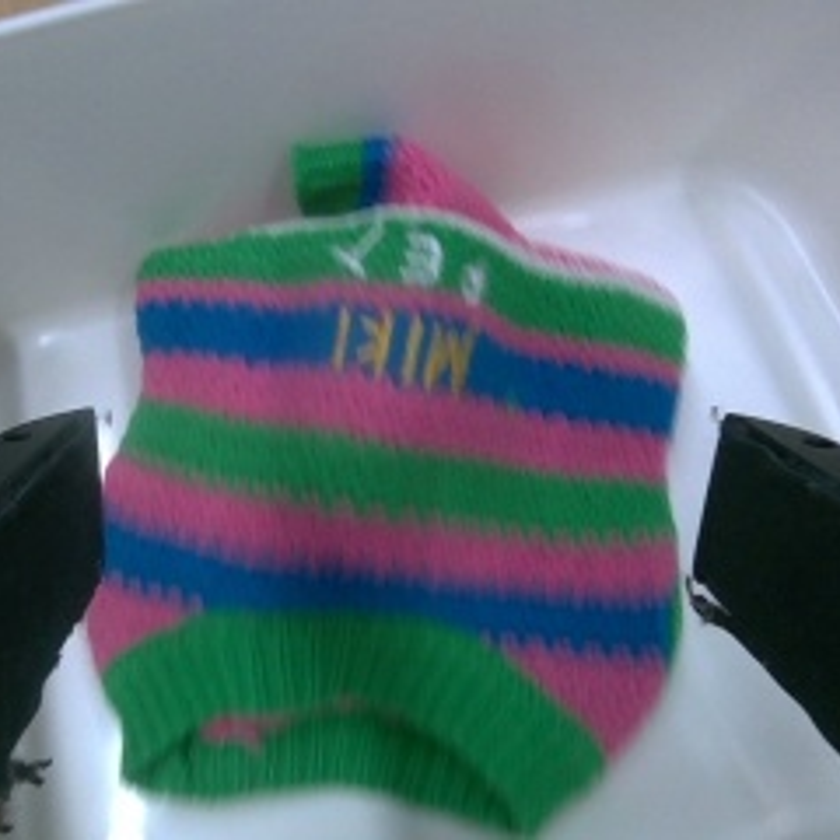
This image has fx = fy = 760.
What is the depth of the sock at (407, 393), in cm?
18.3
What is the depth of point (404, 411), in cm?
16.6
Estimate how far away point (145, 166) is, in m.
0.186
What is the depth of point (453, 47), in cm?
17.8
